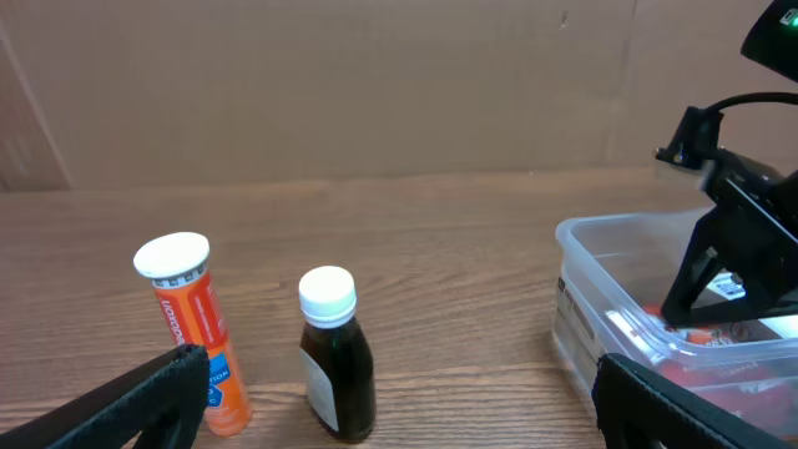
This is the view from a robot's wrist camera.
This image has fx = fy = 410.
The bottle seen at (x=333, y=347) is fixed in place; which horizontal direction should the container seen at (x=170, y=261) be shifted to reach it?
right

Which direction on screen, down or up, brings the container seen at (x=170, y=261) to the bottle?
down

